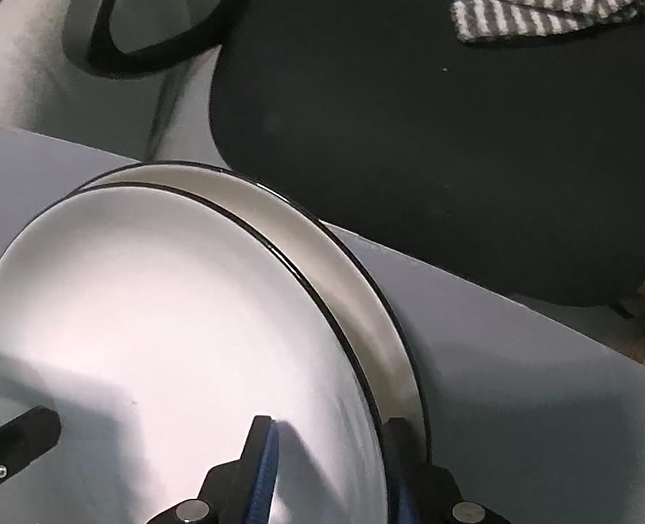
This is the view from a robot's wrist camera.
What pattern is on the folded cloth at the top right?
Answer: The cloth has grey and white stripes.
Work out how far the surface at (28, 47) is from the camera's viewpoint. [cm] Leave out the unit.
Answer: 50.0
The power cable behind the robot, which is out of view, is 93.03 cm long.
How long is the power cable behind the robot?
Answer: The power cable is 93.03 cm long.
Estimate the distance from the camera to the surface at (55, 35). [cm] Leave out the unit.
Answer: 51.8
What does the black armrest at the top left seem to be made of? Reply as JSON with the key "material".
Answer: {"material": "plastic"}
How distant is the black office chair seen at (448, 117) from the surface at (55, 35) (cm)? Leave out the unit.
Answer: 60.5
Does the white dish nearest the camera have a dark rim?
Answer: Yes, the white dish has a dark rim.
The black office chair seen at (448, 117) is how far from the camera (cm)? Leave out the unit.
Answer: 32.9
